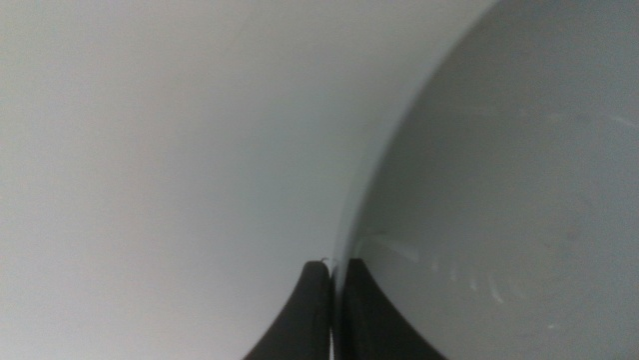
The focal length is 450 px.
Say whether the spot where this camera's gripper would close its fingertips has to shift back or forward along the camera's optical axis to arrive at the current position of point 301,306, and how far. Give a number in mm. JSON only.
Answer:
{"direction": "back", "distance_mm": 28}

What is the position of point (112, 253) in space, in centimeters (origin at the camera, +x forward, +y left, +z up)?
(16.6, 7.7, -2.6)

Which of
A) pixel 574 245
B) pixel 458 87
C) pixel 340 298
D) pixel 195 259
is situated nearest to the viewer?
pixel 340 298

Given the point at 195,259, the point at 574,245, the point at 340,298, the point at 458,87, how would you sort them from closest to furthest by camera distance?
the point at 340,298 → the point at 458,87 → the point at 574,245 → the point at 195,259

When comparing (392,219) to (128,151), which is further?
(128,151)

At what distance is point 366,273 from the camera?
0.353 ft

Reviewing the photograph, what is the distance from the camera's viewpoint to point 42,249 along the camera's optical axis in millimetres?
162

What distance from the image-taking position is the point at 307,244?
17.5 centimetres

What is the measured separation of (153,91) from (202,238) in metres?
0.06

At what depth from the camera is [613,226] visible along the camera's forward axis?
0.15 meters

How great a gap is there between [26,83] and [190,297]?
9.3 centimetres

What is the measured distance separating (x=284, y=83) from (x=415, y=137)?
54 mm

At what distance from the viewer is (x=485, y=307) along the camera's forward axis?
0.478 feet

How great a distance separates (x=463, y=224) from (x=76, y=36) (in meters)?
0.13

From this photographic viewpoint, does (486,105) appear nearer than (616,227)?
Yes

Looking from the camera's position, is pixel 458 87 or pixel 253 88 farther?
pixel 253 88

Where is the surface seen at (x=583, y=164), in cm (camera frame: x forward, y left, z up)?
(13.9, -7.9, 0.5)

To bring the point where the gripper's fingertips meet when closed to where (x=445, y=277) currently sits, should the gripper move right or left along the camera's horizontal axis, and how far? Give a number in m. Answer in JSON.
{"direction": "right", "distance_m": 0.033}

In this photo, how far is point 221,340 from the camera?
181 mm

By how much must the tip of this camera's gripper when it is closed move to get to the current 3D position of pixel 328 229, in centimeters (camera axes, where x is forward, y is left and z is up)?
(5.6, 0.2, 1.0)

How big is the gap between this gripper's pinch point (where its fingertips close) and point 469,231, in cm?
4.6

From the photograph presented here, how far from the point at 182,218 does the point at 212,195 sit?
0.01 meters

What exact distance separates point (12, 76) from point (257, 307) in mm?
116

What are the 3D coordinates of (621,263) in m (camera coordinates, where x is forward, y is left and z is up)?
(0.155, -0.101, -0.028)

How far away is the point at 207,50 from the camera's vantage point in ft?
0.49

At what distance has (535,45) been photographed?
126 mm

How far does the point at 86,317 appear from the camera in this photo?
0.17 metres
